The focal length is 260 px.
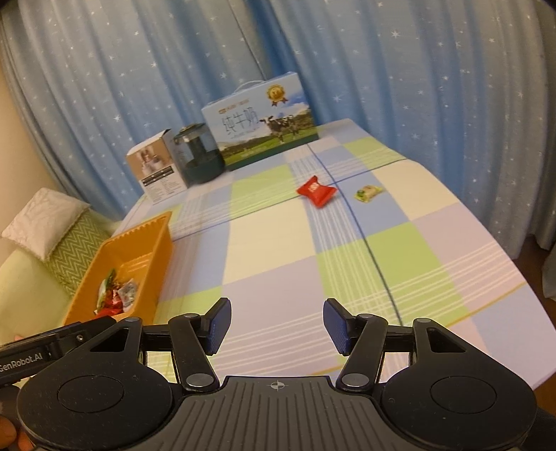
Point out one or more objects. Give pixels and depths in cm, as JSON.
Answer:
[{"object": "glossy red pillow-shaped packet", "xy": [316, 190], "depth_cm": 46.5}, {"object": "small pale green sweet", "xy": [368, 192], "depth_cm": 43.6}]

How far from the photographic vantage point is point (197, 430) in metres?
0.038

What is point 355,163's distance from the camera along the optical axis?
539 millimetres

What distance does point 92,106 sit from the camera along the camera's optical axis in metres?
1.023

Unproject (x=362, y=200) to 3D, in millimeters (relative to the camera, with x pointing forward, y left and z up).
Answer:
(434, -143, 43)

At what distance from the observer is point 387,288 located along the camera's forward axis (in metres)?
0.287

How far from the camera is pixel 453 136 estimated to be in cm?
81.5

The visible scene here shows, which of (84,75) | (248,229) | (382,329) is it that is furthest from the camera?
(84,75)

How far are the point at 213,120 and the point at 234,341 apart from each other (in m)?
0.578

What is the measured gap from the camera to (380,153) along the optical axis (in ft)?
1.771

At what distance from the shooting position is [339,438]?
3.7cm

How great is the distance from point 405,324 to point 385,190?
26.0 cm

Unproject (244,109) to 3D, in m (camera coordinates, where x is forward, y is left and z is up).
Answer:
(0.664, 0.089, 0.312)

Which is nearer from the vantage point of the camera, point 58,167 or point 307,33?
point 307,33

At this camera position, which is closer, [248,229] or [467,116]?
[248,229]

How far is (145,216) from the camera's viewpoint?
2.396 ft

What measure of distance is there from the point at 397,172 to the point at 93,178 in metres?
1.579

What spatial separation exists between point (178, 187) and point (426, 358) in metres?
0.800
